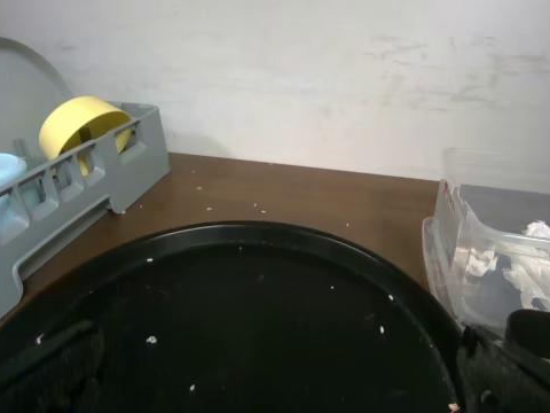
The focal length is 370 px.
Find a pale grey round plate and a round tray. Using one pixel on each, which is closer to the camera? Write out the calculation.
Pale grey round plate: pixel (5, 87), depth ≈ 48.4 cm
Round tray: pixel (296, 327), depth ≈ 31.9 cm
Comparison: 31.9 < 48.4
Answer: round tray
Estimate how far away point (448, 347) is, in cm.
29.0
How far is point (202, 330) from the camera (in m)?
0.314
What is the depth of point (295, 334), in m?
0.311
